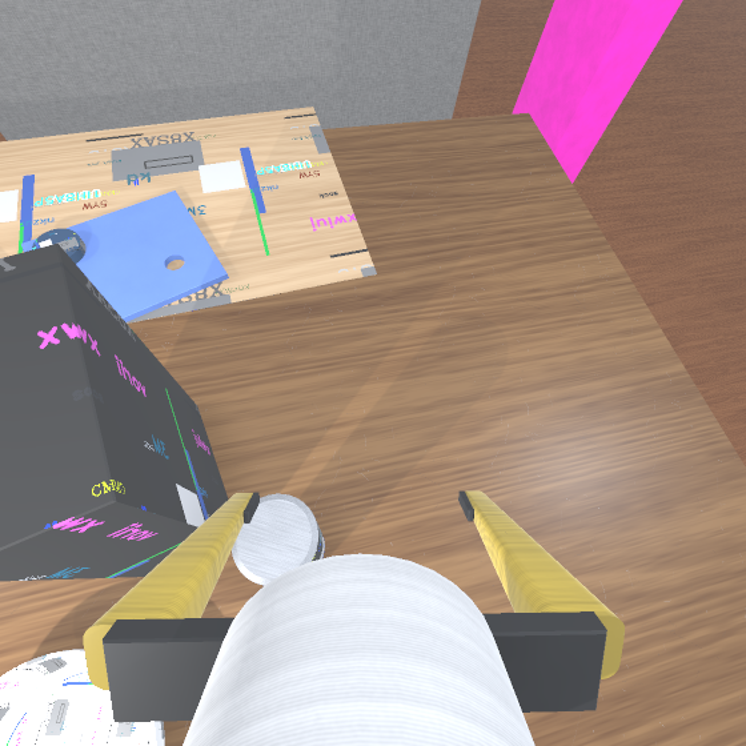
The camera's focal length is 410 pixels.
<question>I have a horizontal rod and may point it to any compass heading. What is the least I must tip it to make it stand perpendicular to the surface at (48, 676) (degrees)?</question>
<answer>approximately 34 deg</answer>
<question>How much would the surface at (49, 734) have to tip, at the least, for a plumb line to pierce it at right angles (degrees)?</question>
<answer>approximately 0 deg</answer>
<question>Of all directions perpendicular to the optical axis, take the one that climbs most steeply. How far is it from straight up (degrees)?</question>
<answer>approximately 64 deg</answer>
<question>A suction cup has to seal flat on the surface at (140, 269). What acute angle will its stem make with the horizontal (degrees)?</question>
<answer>approximately 90 deg</answer>
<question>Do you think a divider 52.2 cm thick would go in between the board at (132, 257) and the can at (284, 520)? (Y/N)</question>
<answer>N</answer>
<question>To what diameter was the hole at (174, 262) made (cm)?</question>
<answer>approximately 2.3 cm</answer>
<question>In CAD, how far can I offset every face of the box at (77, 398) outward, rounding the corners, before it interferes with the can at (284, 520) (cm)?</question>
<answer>approximately 2.1 cm</answer>
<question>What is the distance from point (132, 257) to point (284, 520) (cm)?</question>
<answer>approximately 39.6 cm</answer>
